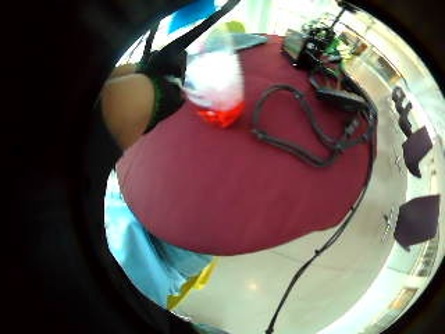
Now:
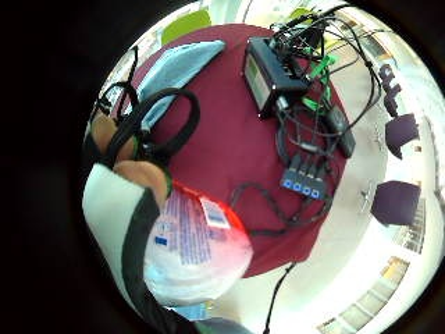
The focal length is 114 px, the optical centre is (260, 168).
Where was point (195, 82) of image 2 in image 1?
[249, 47]
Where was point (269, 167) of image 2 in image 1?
[308, 89]
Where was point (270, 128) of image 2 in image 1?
[305, 73]
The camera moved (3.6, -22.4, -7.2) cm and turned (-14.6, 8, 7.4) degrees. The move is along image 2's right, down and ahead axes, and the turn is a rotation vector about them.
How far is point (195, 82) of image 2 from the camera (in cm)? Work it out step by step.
Match in image 1: (249, 47)
Lens distortion: too large to triangulate
Depth by eye ≈ 18.0 cm
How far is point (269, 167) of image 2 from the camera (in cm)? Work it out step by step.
Match in image 1: (308, 89)
Lens distortion: too large to triangulate
Depth by eye ≈ 22.6 cm
